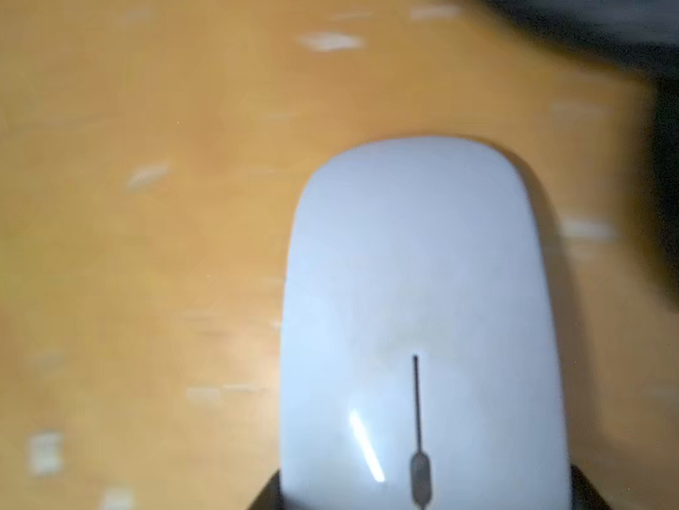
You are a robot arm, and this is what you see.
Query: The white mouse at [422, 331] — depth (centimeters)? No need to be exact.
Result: Somewhere near 8 centimeters.
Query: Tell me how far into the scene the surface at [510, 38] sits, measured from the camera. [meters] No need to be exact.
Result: About 0.11 meters from the camera.
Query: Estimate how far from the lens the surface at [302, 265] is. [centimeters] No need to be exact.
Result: Somewhere near 9 centimeters.
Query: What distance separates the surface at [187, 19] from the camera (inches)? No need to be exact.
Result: Approximately 6 inches.
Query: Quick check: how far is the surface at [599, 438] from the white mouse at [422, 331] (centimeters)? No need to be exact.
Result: It comes to 6 centimeters.
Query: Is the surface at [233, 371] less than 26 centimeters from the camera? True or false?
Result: true
